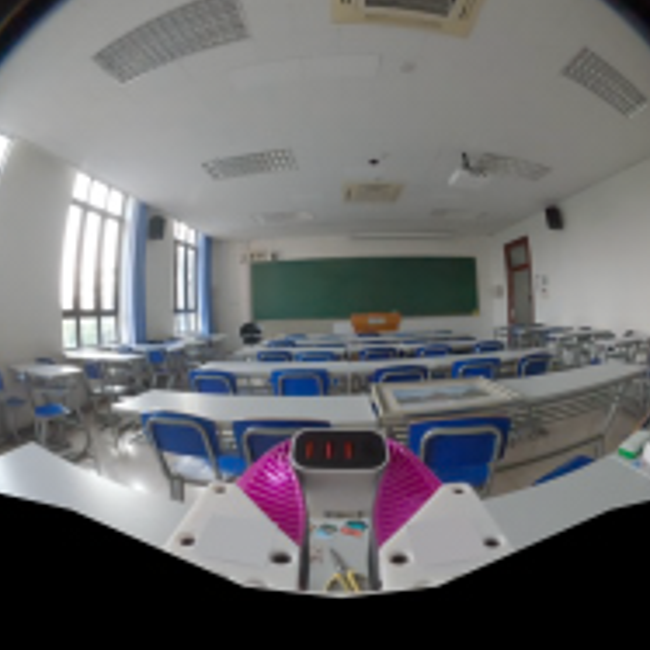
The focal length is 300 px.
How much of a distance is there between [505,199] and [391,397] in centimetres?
488.8

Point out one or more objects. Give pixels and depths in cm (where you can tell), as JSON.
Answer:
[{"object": "green chalkboard", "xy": [359, 286], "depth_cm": 713.9}, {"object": "charger", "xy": [338, 450]}]

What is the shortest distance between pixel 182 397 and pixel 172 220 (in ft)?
16.403

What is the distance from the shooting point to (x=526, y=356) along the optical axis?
6.417ft

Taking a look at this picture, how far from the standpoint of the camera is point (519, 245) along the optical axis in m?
5.745

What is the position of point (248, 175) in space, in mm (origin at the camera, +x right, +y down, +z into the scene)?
(-1058, -2015, 3684)

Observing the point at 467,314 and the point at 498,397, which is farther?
the point at 467,314

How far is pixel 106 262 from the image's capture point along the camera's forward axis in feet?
12.122

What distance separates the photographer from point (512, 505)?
44.9cm

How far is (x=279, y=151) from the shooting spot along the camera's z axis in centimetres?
308.6

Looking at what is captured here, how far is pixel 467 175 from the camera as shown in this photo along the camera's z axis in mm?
2873

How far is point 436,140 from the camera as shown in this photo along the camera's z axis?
8.986 feet

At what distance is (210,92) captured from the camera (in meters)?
1.801

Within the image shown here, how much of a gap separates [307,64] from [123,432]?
3868 millimetres

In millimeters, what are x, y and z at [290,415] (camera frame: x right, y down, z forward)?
(-142, 362, 1183)

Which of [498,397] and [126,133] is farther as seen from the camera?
[126,133]

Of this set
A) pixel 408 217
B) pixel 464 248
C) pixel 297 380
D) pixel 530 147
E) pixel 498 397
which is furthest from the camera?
pixel 464 248

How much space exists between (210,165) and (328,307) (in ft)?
14.785
